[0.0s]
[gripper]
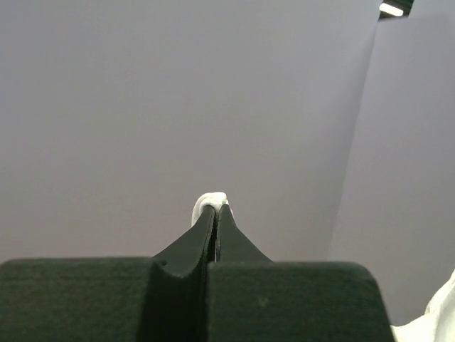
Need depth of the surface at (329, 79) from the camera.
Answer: In camera coordinates, the surface at (329, 79) has a depth of 31.9 inches.
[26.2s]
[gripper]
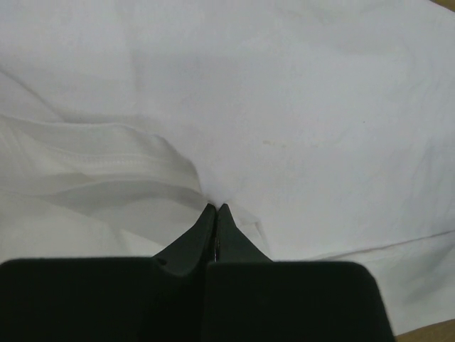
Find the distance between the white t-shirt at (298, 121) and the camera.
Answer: By my estimate, the white t-shirt at (298, 121) is 8.7 inches from the camera.
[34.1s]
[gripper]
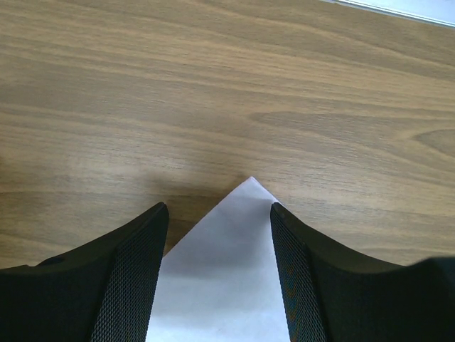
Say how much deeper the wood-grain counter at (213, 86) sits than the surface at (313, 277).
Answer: Compared with the surface at (313, 277), the wood-grain counter at (213, 86) is farther from the lens by 3.0 inches.
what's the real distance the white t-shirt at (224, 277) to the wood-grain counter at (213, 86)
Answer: The white t-shirt at (224, 277) and the wood-grain counter at (213, 86) are 4.2 inches apart.
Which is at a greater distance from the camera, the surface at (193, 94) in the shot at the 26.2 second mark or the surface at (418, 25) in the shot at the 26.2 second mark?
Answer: For the surface at (193, 94) in the shot at the 26.2 second mark versus the surface at (418, 25) in the shot at the 26.2 second mark, the deeper object is the surface at (418, 25) in the shot at the 26.2 second mark.
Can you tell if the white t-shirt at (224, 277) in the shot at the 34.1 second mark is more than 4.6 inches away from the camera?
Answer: Yes.
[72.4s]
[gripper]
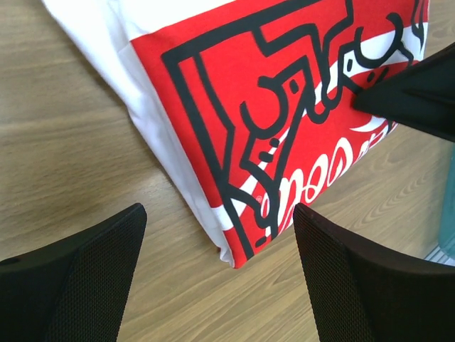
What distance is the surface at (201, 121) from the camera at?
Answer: From the lens, the surface at (201, 121) is about 6.2 inches away.
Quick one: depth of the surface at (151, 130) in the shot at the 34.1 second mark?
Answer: Measured from the camera, the surface at (151, 130) in the shot at the 34.1 second mark is 5.9 inches away.
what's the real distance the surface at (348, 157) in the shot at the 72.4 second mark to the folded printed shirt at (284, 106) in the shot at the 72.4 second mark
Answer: The surface at (348, 157) in the shot at the 72.4 second mark and the folded printed shirt at (284, 106) in the shot at the 72.4 second mark are 3.5 inches apart.
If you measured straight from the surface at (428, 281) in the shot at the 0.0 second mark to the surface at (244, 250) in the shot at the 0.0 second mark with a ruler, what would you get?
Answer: Going straight from the surface at (428, 281) in the shot at the 0.0 second mark to the surface at (244, 250) in the shot at the 0.0 second mark covers 38.9 inches.
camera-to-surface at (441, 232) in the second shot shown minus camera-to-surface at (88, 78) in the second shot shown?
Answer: Depth-wise, the surface at (441, 232) in the second shot shown exceeds the surface at (88, 78) in the second shot shown by 7.0 inches.
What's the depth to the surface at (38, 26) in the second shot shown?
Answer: Measured from the camera, the surface at (38, 26) in the second shot shown is 5.7 inches away.
